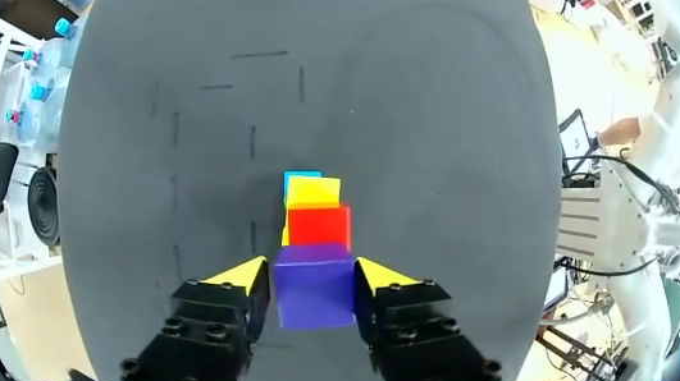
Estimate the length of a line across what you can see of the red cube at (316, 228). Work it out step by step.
Actual size ≈ 2.9 cm
Endpoints: (288, 230), (349, 227)
Apparent size = √((349 − 288)² + (230 − 227)²) = 61 px
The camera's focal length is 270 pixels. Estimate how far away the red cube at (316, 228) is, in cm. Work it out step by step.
Distance = focal length × actual size / apparent size = 270 × 2.9 / 61 = 12.8 cm
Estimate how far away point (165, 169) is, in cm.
24.9
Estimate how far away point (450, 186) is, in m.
0.24
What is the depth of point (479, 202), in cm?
23.9
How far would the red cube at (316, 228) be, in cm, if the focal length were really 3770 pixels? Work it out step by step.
Distance = focal length × actual size / apparent size = 3770 × 2.9 / 61 = 179.2 cm
